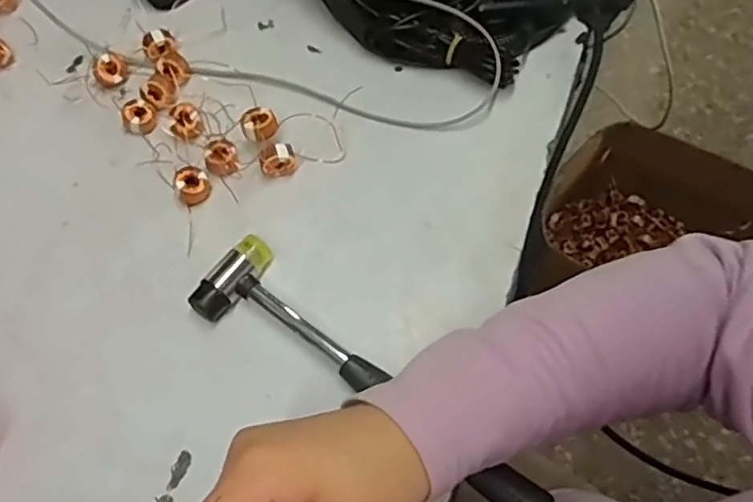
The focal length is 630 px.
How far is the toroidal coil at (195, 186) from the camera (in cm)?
44.2
